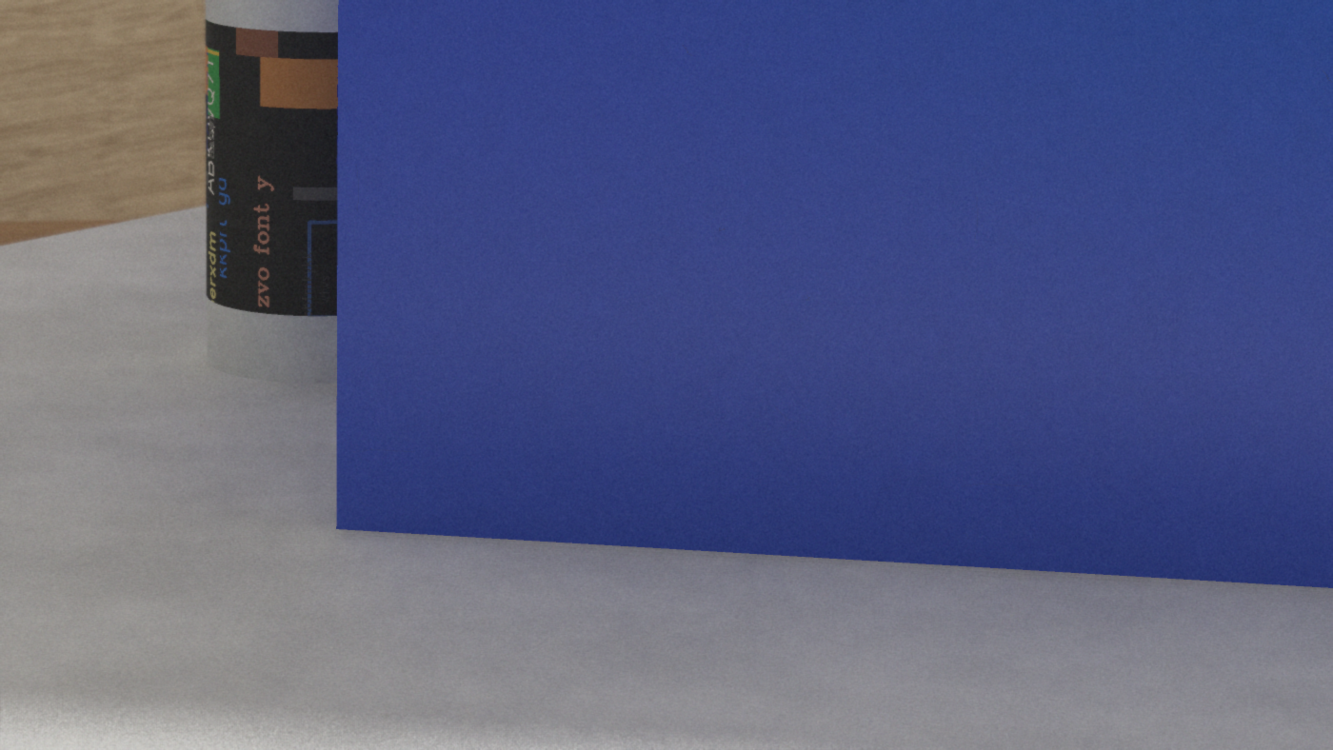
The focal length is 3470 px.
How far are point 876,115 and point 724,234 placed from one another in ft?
0.114

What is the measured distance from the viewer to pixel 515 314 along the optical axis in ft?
2.058

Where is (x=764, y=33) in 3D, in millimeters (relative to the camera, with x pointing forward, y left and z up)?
(610, -17, 60)

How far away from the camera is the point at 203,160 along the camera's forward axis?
9.972 ft

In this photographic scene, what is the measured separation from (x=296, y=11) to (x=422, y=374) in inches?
5.51

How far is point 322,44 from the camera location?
74.5 centimetres

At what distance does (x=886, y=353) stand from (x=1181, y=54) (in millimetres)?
74

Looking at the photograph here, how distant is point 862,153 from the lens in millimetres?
612

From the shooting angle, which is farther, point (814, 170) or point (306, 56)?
point (306, 56)

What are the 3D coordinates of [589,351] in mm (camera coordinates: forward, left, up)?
(627, 14, 4)

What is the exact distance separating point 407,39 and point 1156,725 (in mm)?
185

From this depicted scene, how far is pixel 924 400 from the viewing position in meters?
0.620

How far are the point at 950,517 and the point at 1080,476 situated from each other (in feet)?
0.080

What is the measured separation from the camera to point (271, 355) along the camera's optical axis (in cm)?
76.0

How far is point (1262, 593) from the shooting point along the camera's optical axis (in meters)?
0.614

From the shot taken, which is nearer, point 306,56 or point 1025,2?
point 1025,2

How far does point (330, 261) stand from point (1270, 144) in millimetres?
235

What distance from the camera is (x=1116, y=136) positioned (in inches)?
23.85

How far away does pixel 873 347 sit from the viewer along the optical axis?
2.033 ft

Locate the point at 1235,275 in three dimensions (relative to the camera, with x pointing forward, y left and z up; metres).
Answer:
(0.608, -0.100, 0.017)

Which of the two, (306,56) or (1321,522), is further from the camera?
(306,56)
